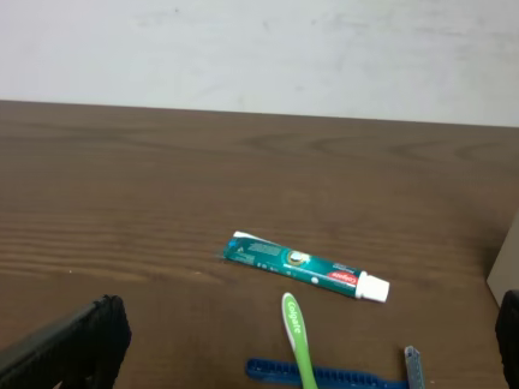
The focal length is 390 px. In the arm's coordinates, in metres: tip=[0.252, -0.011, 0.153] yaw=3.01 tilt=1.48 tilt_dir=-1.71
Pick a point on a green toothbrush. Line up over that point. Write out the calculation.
Green toothbrush: pixel (291, 310)
Where the gripper would land: below the picture
Error right in the picture ≈ 0.006 m
Error up in the picture ≈ 0.124 m
Picture right, in the arm's axes = (cos(yaw), sin(yaw)) = (cos(3.01), sin(3.01)) = (-0.991, 0.131)
Picture up, in the arm's axes = (-sin(yaw), cos(yaw)) = (-0.131, -0.991)
Move = error right * picture right + error up * picture up = 0.006 * (-0.991, 0.131) + 0.124 * (-0.131, -0.991) = (-0.022, -0.122) m
New position = tip + move = (0.252, -0.011) + (-0.022, -0.122) = (0.230, -0.133) m
Distance to move = sqrt((-0.022)^2 + (-0.122)^2) = 0.124 m
Lined up before the move (within 0.02 m)? 0.124 >= 0.02, so no
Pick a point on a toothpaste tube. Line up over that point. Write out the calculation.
Toothpaste tube: pixel (250, 251)
Where the gripper would land: below the picture
Error right in the picture ≈ -0.030 m
Error up in the picture ≈ 0.188 m
Picture right, in the arm's axes = (cos(yaw), sin(yaw)) = (cos(3.01), sin(3.01)) = (-0.991, 0.131)
Picture up, in the arm's axes = (-sin(yaw), cos(yaw)) = (-0.131, -0.991)
Move = error right * picture right + error up * picture up = -0.030 * (-0.991, 0.131) + 0.188 * (-0.131, -0.991) = (0.005, -0.190) m
New position = tip + move = (0.252, -0.011) + (0.005, -0.190) = (0.257, -0.201) m
Distance to move = sqrt(0.005^2 + (-0.190)^2) = 0.190 m
Lined up before the move (within 0.02 m)? 0.190 >= 0.02, so no
